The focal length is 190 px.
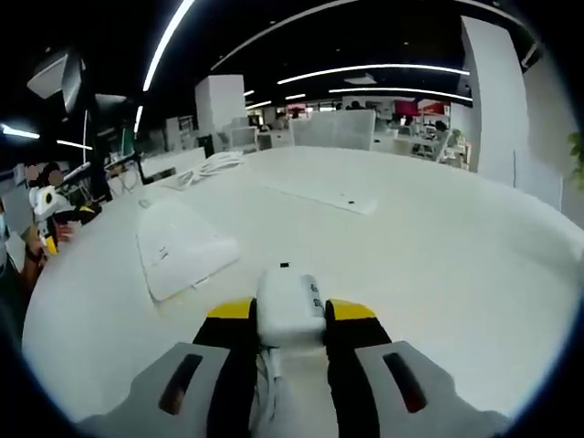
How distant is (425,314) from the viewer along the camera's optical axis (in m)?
0.10

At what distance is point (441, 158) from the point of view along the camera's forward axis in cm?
135.4

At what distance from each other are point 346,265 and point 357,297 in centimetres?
3.8

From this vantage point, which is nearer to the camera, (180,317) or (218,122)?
(180,317)

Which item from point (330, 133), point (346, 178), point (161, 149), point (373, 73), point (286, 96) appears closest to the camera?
point (346, 178)

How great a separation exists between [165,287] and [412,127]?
3405mm

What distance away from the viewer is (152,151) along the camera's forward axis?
401.4 centimetres

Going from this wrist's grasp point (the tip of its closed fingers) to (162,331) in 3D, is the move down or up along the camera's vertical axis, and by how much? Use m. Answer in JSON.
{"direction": "down", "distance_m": 0.030}

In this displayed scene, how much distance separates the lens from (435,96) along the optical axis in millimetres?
2729

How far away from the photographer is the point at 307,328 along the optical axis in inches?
3.19

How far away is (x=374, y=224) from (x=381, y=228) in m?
0.01

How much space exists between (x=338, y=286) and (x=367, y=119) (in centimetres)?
94.4

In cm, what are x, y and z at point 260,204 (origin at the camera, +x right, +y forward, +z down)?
(-4.9, 30.0, -2.1)

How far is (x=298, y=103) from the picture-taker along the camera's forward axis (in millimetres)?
4776

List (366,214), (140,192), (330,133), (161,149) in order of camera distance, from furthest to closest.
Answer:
(161,149) → (330,133) → (140,192) → (366,214)

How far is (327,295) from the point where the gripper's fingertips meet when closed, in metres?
0.02

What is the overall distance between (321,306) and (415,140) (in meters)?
2.52

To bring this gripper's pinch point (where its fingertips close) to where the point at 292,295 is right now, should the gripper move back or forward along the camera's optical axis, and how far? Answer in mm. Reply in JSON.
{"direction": "back", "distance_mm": 28}

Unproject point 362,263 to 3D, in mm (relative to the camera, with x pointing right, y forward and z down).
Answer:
(64, 163, 41)

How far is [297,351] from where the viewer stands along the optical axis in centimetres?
8.3

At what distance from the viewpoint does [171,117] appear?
4049 mm

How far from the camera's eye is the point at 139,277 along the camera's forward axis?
0.505 feet

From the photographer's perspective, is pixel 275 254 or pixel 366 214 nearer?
pixel 275 254

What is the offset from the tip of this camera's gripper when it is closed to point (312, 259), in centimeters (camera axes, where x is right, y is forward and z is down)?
(0.8, 4.7, -1.7)

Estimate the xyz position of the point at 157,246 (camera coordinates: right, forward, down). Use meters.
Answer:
(-0.133, 0.155, 0.028)

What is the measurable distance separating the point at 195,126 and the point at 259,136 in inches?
105.54
